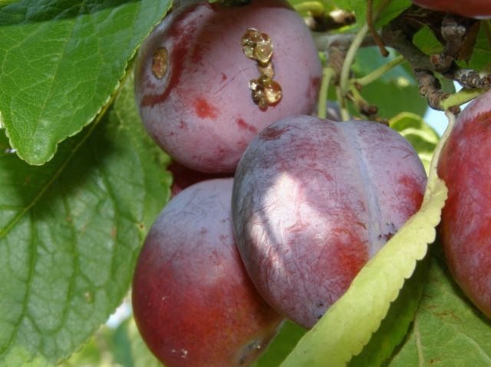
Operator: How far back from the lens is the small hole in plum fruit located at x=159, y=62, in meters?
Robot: approximately 0.287 m
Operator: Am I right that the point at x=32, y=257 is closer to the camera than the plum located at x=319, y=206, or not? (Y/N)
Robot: N
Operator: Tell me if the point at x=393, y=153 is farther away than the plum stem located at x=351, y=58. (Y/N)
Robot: N
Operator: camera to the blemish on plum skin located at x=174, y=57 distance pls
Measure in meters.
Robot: approximately 0.284 m
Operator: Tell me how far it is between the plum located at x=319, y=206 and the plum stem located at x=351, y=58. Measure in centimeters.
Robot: approximately 6.7 cm
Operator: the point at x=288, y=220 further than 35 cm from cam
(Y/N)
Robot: N
